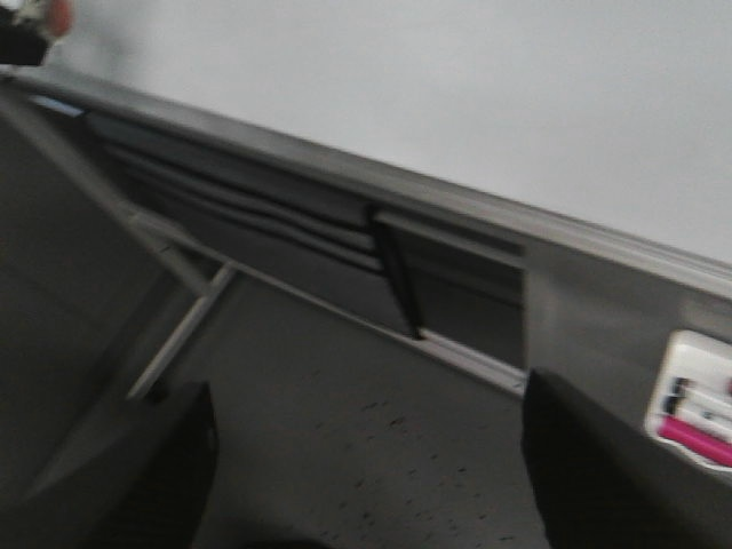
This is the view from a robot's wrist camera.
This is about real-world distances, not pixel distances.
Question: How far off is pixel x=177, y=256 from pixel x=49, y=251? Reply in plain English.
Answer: About 8.8 in.

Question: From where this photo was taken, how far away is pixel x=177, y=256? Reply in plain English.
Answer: Its depth is about 45.0 in.

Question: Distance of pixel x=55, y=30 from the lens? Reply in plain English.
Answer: Roughly 14.9 in.

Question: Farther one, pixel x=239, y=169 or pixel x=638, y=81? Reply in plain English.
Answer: Farther: pixel x=239, y=169

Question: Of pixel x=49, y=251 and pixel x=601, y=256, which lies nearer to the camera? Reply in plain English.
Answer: I'd say pixel x=601, y=256.

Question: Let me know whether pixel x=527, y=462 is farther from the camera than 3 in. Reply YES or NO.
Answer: YES

